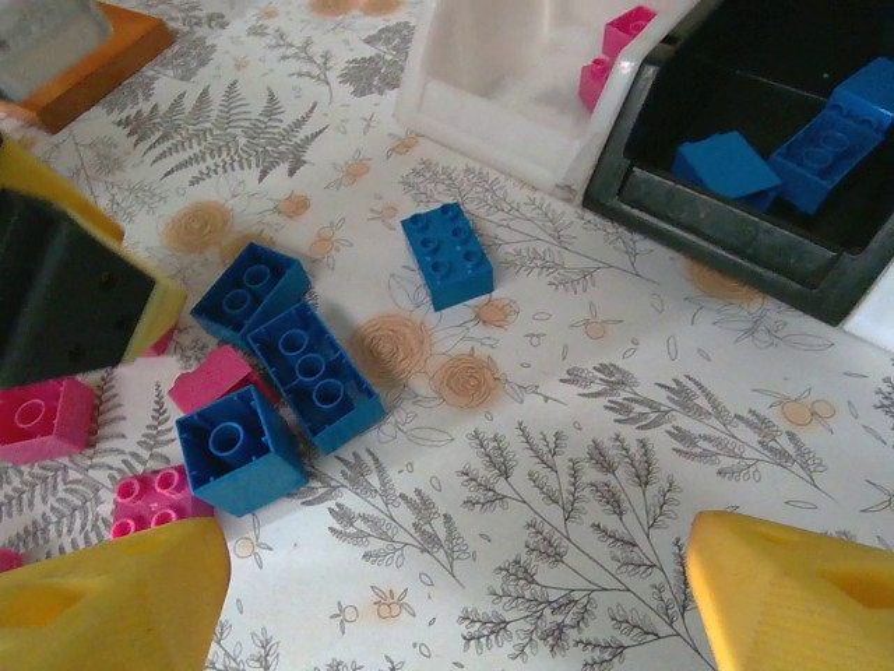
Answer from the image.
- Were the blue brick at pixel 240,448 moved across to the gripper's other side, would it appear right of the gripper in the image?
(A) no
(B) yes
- B
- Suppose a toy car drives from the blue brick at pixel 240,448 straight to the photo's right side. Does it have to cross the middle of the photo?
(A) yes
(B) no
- A
